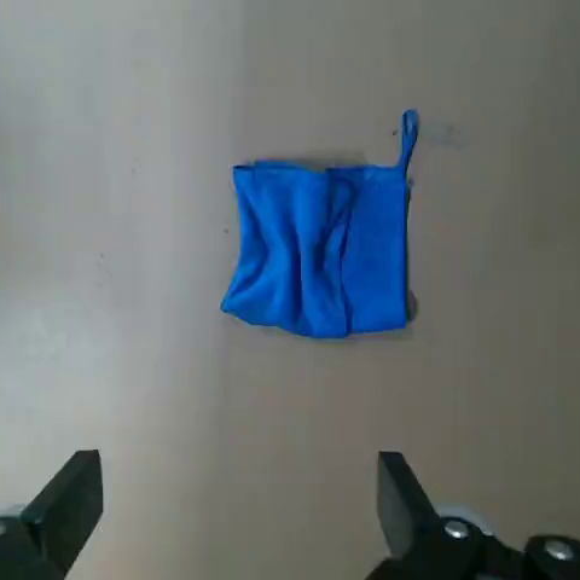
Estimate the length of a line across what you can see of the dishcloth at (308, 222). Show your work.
True size ≈ 14.3 cm
Opposite edges: (238, 220), (406, 225)
Size in pixels = sqrt((406 - 238)^2 + (225 - 220)^2) = 168 px
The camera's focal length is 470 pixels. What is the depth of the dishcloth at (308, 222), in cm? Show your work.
Depth = focal length * true size / size in pixels = 470 * 14.3 / 168 = 40.0 cm
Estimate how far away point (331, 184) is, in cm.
37.5
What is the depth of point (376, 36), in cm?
37.0
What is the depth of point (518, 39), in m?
0.366
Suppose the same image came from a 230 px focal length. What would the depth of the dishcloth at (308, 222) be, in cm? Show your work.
Depth = focal length * true size / size in pixels = 230 * 14.3 / 168 = 19.6 cm
